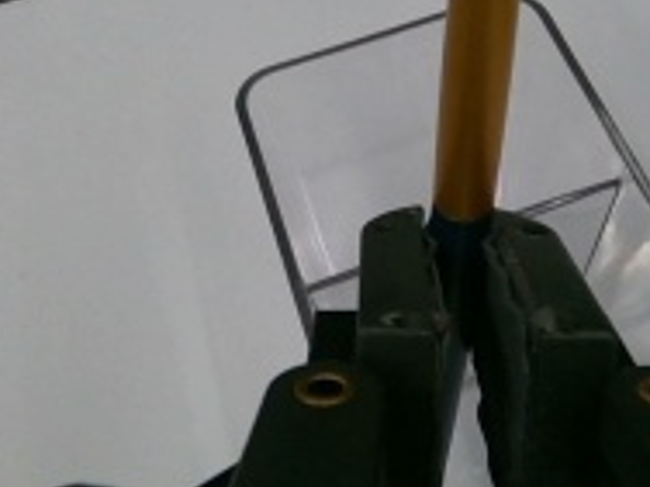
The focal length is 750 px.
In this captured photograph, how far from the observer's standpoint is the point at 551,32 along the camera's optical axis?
0.453 feet

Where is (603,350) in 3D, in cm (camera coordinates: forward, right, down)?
(7.4, 2.8, 1.1)

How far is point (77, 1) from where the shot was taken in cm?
29.6

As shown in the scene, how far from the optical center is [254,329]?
9.00 inches

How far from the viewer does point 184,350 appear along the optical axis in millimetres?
229

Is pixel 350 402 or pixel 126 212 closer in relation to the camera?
pixel 350 402

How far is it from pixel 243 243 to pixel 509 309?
165mm

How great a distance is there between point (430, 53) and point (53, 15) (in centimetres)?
20.0

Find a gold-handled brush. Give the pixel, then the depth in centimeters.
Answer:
(482,56), 8.3 centimeters

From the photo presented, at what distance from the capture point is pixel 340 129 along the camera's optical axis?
0.486ft

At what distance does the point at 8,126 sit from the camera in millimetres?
273

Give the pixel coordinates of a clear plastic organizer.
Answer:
[292,170]

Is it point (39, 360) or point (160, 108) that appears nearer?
point (39, 360)

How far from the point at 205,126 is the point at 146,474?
0.117 m

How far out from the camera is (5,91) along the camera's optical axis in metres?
0.280

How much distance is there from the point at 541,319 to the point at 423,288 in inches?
0.56

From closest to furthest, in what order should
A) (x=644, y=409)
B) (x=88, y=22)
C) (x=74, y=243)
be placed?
(x=644, y=409), (x=74, y=243), (x=88, y=22)

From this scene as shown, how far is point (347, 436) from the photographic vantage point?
0.217 feet

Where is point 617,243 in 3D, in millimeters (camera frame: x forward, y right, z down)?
(133, 53, 0)
